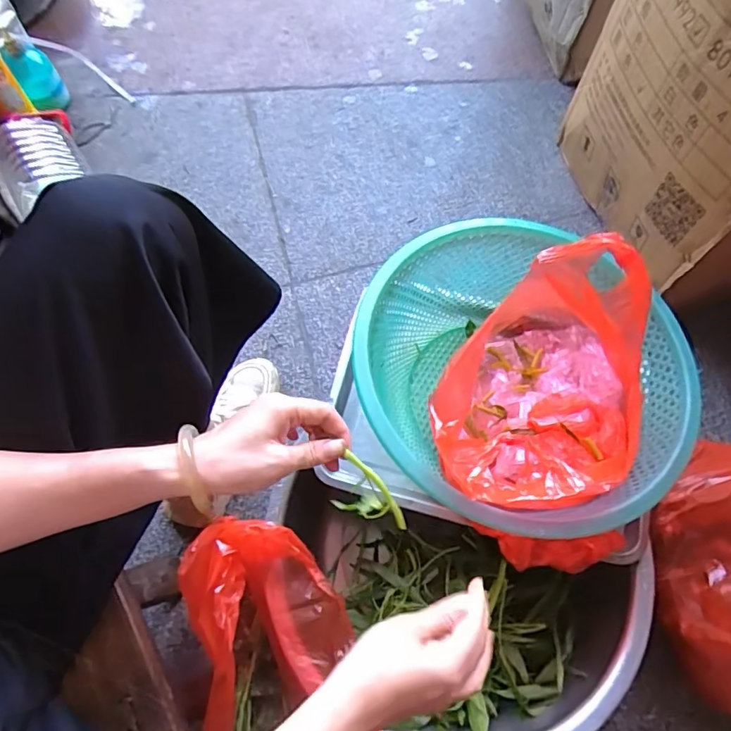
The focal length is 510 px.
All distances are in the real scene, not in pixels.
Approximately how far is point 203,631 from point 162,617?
0.188 m

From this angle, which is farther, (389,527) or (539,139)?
(539,139)

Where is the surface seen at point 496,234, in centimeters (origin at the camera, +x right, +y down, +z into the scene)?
(15.0, -15.0, 58.6)

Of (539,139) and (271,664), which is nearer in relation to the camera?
(271,664)

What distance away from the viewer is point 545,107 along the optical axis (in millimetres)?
1032

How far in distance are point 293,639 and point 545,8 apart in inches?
47.46

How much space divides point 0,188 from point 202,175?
0.323m

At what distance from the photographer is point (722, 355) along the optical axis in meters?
0.787

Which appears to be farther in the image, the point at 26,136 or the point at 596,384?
the point at 26,136

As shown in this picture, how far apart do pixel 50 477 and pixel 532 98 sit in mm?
1083

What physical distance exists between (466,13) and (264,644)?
128.0 centimetres

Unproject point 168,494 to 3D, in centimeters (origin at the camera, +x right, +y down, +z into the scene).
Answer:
(-13.2, 8.6, 34.3)

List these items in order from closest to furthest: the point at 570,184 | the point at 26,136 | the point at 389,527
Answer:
the point at 389,527 < the point at 26,136 < the point at 570,184

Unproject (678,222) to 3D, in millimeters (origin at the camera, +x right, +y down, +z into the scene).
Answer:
(432, -198, 705)

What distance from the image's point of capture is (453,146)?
0.982 metres

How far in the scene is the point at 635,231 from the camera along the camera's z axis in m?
0.794

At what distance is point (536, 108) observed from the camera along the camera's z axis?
1.031 m

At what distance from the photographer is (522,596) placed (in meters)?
0.598

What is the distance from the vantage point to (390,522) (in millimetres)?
689

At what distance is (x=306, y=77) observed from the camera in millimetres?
1027

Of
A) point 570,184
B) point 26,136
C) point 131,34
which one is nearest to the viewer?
point 26,136

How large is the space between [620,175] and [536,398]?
45.6cm

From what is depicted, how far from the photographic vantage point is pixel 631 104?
736 millimetres
